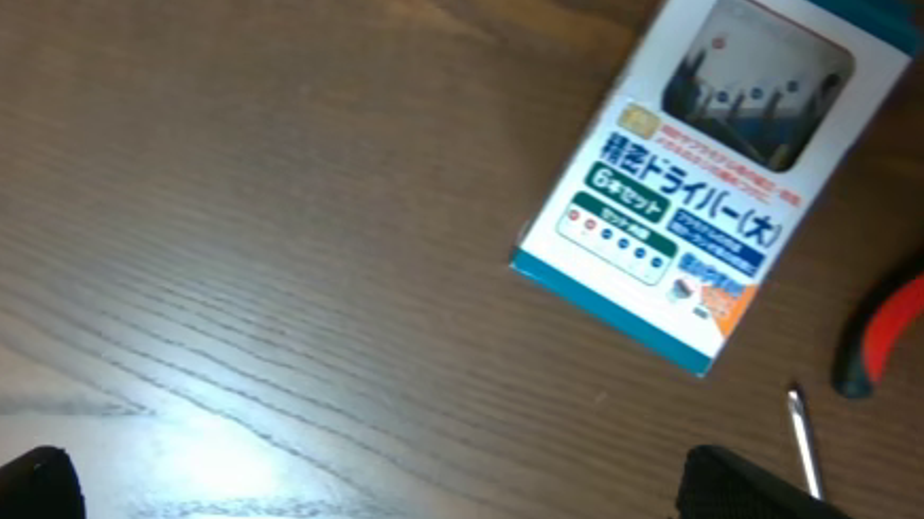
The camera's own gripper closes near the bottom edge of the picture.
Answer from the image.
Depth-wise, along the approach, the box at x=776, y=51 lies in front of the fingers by 16.0cm.
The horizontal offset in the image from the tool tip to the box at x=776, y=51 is 13.3cm to the right.
